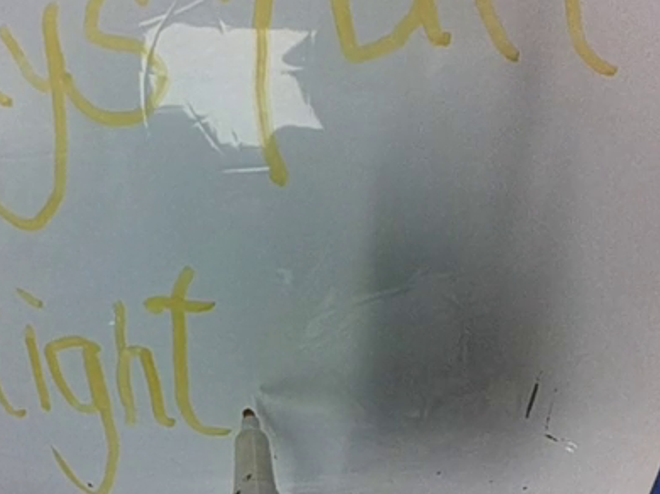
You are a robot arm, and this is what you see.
[request] I need to know which of pixel column 342, row 70 and pixel column 461, row 428 is farther from the camera.
[reply] I think pixel column 461, row 428.
[request] Is pixel column 359, row 49 nearer the camera than pixel column 442, row 389, or is it the reverse?
[reply] Pixel column 359, row 49 sits closer.
[request] How far away from the viewer does pixel column 369, row 38 sit, in inches? No need to be exact.
[reply] It's about 5 inches away.
[request] depth from camera for pixel column 31, row 171
I need it in inches. No need to be exact.
[reply] 5 inches.
[request] How far would I have to move to get from pixel column 31, row 171 to pixel column 442, row 389 in a straight line, in inches? No need to be exact.
[reply] About 5 inches.
[request] Is distance camera to pixel column 532, row 264 smaller than 3.4 inches?
[reply] No.
[request] How far is it from pixel column 369, row 38 over to pixel column 461, row 428, in inches? No need to be exact.
[reply] About 4 inches.
